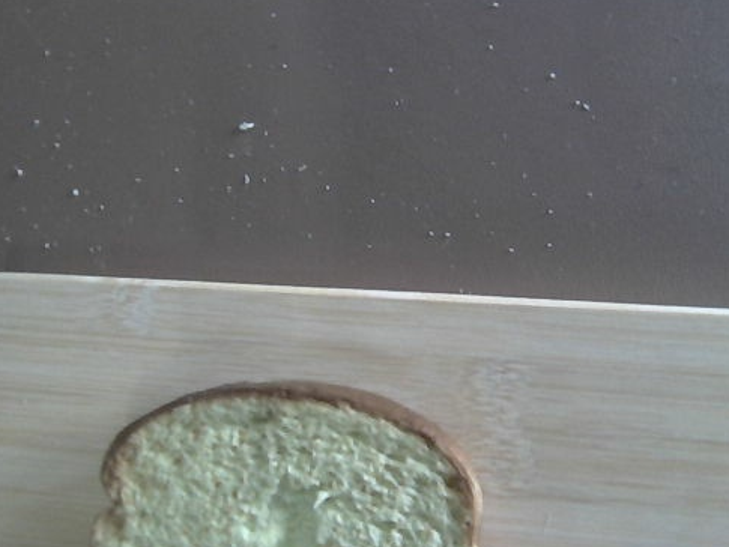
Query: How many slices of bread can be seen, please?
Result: One
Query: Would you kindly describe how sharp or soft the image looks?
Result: Slightly soft and grainy
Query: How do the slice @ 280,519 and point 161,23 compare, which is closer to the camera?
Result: the slice @ 280,519
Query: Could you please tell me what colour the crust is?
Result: Brown
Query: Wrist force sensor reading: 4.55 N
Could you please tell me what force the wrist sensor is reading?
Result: 4.55 N
